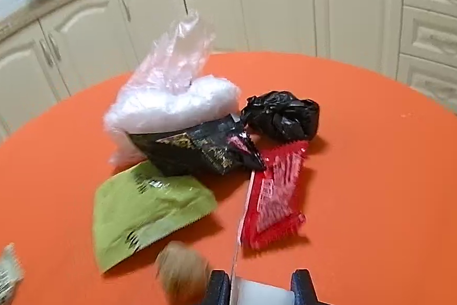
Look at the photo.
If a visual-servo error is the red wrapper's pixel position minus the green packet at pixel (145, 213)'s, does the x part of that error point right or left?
Right.
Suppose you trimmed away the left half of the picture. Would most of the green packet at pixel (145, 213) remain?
No.
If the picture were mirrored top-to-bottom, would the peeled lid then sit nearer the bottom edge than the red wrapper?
No.
